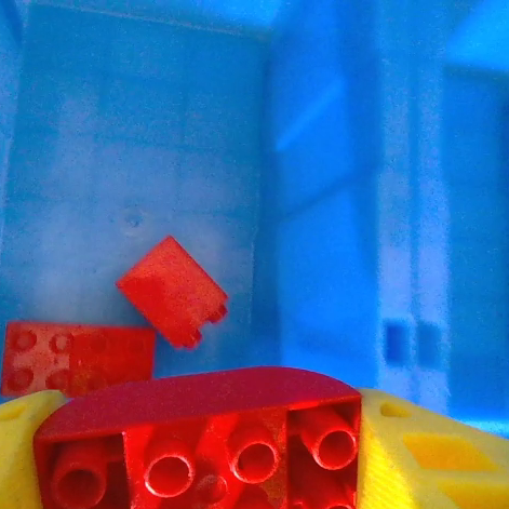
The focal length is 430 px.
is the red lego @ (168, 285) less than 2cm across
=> No
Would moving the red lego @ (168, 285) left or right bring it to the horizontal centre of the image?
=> Right
